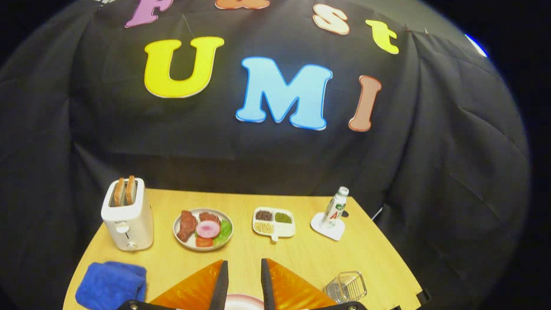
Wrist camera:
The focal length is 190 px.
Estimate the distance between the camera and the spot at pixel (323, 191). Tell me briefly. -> 93.6 centimeters or so.
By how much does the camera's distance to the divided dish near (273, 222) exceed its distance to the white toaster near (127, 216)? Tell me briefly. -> It's 35.4 centimeters deeper.
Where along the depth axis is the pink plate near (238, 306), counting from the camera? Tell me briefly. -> Roughly 30.1 centimeters.
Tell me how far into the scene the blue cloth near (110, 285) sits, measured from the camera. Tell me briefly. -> 18.8 centimeters from the camera.
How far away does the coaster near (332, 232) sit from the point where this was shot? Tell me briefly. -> 70.2 centimeters, roughly.
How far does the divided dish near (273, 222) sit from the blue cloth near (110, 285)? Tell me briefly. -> Best guess: 60.6 centimeters.
